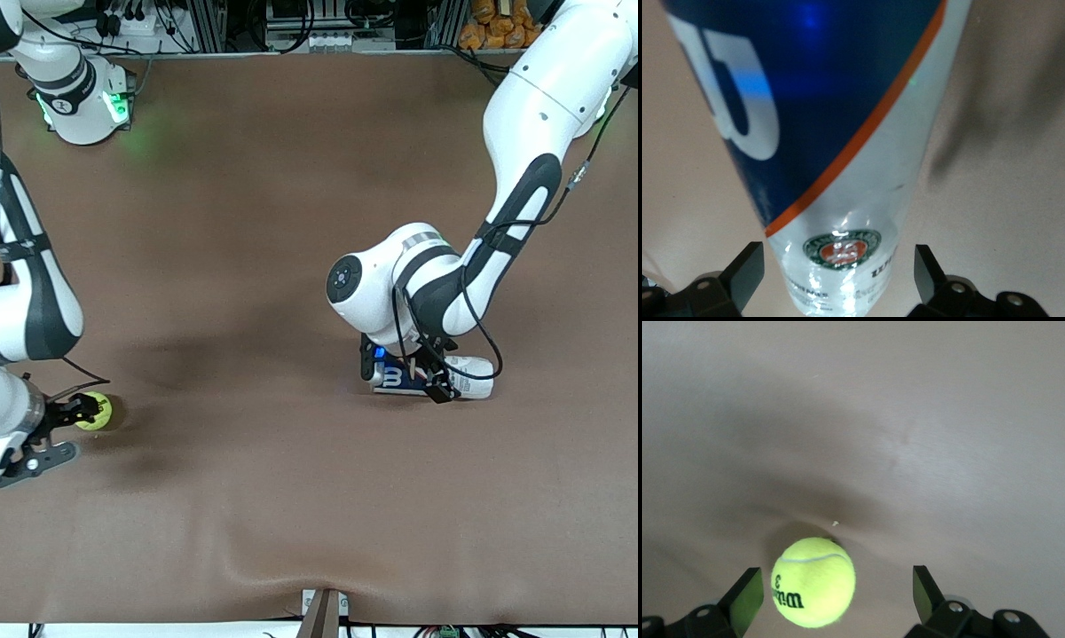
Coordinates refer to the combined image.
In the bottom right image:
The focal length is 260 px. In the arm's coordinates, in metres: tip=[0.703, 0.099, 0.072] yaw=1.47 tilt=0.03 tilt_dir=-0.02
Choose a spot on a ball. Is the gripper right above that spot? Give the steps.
Ball: pixel (814, 582)
Spot straight below the gripper: (840, 548)
Error right in the picture: about -0.018 m
Error up in the picture: about -0.014 m
Picture right, in the arm's axes = (cos(yaw), sin(yaw)) = (cos(1.47), sin(1.47)) = (0.101, 0.995)
Picture up, in the arm's axes = (-sin(yaw), cos(yaw)) = (-0.995, 0.101)
Move = error right * picture right + error up * picture up = -0.018 * (0.101, 0.995) + (-0.014) * (-0.995, 0.101) = (0.012, -0.019) m
Goal = tip + move = (0.703, 0.099) + (0.012, -0.019) = (0.715, 0.080) m
Distance to move = sqrt(0.012^2 + (-0.019)^2) = 0.022 m
Lined up (within 0.02 m)? 0.022 >= 0.02, so no
